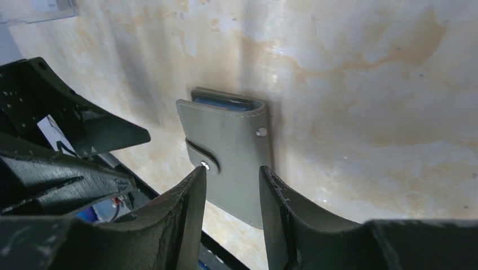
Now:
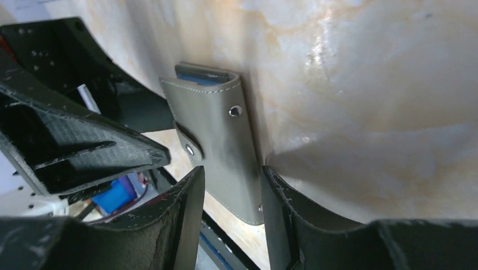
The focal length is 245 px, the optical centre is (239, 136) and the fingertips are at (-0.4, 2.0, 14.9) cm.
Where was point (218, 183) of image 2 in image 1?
[229, 193]
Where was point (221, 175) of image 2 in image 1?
[235, 186]
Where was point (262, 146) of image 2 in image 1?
[279, 159]
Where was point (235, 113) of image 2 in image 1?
[261, 133]
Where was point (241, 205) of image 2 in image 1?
[251, 210]
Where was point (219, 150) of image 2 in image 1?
[239, 165]
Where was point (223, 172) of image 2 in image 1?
[238, 183]
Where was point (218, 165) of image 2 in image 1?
[236, 177]
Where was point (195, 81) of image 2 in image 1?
[216, 105]
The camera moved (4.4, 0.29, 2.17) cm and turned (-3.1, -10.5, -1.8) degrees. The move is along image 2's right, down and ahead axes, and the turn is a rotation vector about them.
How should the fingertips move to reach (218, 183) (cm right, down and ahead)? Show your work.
In image 1: (229, 193)
Lens distortion: small
With the camera's turn undone = (229, 193) rotated by (3.1, 10.5, 1.8) degrees = (272, 180)
Parallax in x = 272 - 218 = 54 px
Pixels from centre = 272 - 239 = 33 px
Depth = (focal length * move right - pixels from centre * move ahead) / parallax = (245 * 4.4 - 33 * 2.17) / 54 = (1078 - 71.61) / 54 = 1006.39 / 54 = 18.6 cm
Right of the camera = (x - centre x) * depth / focal length = (218 - 239) * 18.6 / 245 = -1.6 cm
Down from the camera = (y - centre y) * depth / focal length = (183 - 136) * 18.6 / 245 = 3.6 cm
From the fingertips = (right, down, depth) - fingertips = (-1.6, 3.6, 18.6) - (-0.4, 2.0, 14.9) = (-1.2, 1.6, 3.7) cm
If I closed now, would that point be between the fingertips? no
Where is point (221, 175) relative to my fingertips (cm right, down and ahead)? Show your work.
In image 1: (235, 186)
Lens distortion: small
With the camera's turn undone = (235, 186) rotated by (3.1, 10.5, 1.8) degrees = (279, 173)
Parallax in x = 279 - 221 = 58 px
Pixels from centre = 279 - 239 = 40 px
Depth = (focal length * move right - pixels from centre * move ahead) / parallax = (245 * 4.4 - 40 * 2.17) / 58 = (1078 - 86.8) / 58 = 991.2 / 58 = 17.1 cm
Right of the camera = (x - centre x) * depth / focal length = (221 - 239) * 17.1 / 245 = -1.3 cm
Down from the camera = (y - centre y) * depth / focal length = (175 - 136) * 17.1 / 245 = 2.7 cm
From the fingertips = (right, down, depth) - fingertips = (-1.3, 2.7, 17.1) - (-0.4, 2.0, 14.9) = (-0.9, 0.7, 2.2) cm
If I closed now, would that point be between the fingertips? no
